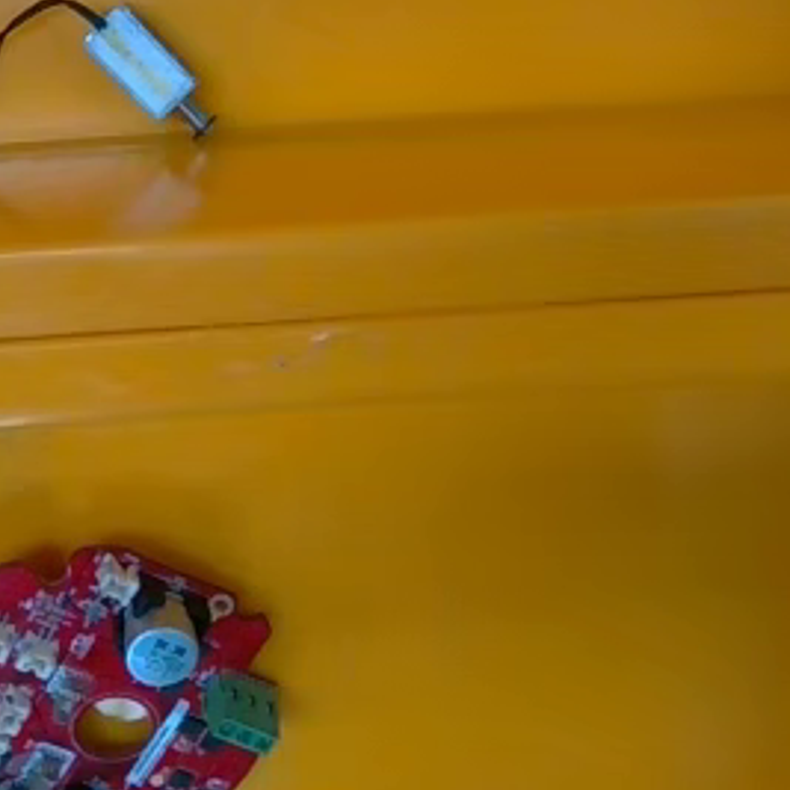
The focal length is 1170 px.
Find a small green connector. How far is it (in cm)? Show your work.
Pixel: (235, 708)
Edge pixels: (205, 714), (276, 714)
Size in the image = 276 - 205 = 71 px
Physical size: about 1.7 cm
Depth = focal length * physical size / size in the image = 1170 * 1.7 / 71 = 28.0 cm
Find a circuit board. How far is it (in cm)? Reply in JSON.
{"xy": [143, 687], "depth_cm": 27.3}
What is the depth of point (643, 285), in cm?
18.3
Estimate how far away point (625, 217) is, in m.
0.18
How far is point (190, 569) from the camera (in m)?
0.27
